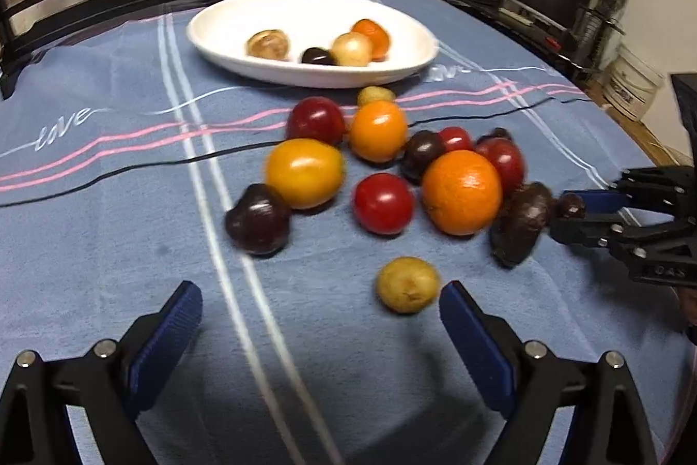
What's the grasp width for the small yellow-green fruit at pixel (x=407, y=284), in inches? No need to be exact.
1 inch, roughly.
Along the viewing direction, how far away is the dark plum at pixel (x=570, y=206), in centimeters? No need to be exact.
Around 17 centimeters.
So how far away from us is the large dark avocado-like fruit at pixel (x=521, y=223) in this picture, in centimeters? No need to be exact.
Around 14 centimeters.
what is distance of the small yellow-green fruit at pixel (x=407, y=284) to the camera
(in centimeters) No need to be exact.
I'd say 13 centimeters.
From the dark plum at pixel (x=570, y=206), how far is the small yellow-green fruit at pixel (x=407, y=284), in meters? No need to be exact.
My estimate is 0.14 meters.
